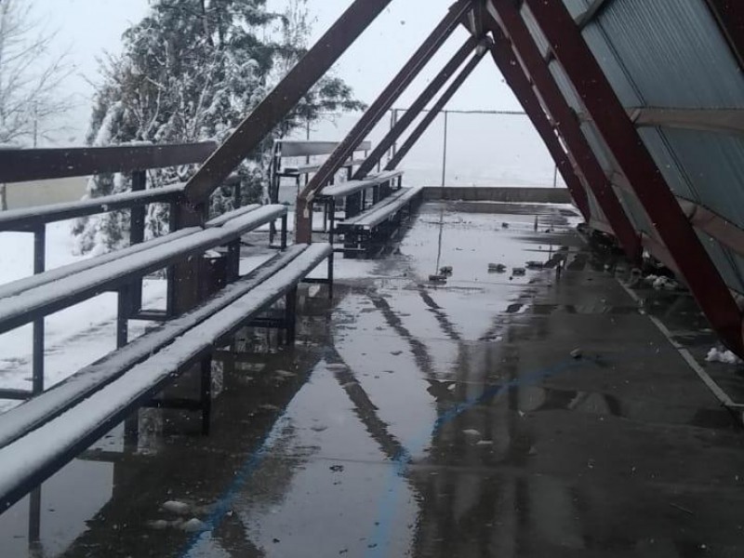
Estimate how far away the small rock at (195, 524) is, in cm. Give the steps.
Opposite edges: (180, 526), (207, 525)
Physical span ~ 11.2 cm
Apparent span = sqrt((207 - 180)**2 + (526 - 525)**2) = 27 px
Focal length ~ 1020 px
Depth = focal length * physical span / apparent span = 1020 * 11.2 / 27 = 423.1 cm
